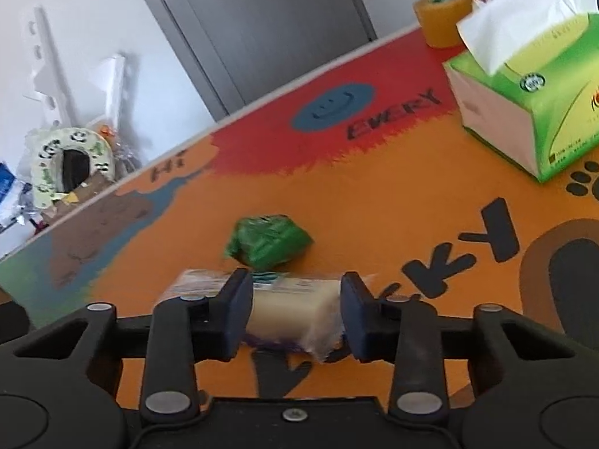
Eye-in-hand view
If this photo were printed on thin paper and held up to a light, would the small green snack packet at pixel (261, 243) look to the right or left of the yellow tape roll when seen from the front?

left

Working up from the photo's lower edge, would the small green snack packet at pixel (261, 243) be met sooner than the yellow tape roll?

yes

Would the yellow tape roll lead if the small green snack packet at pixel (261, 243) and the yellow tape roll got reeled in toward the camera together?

no

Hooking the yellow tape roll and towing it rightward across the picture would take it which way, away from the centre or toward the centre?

away from the centre

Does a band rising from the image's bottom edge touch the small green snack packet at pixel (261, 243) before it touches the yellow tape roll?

yes

